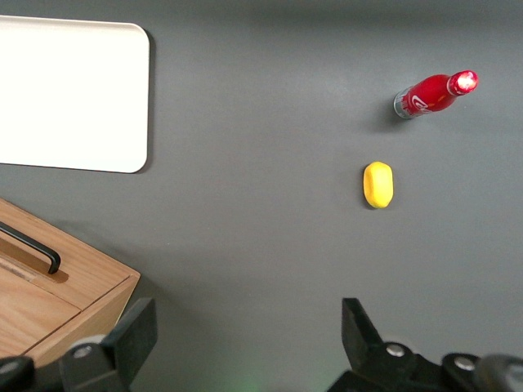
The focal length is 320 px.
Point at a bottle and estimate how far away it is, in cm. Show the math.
Location: (435, 93)
Endpoints: (428, 77), (443, 108)
Apparent span = √((443 − 428)² + (108 − 77)²) = 34 px
True span ≈ 5.0 cm
Depth = focal length × true span ÷ apparent span = 320 × 5.0 ÷ 34 = 47.1 cm
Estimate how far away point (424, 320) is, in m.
0.61
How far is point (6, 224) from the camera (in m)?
0.50
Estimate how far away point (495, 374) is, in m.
0.09
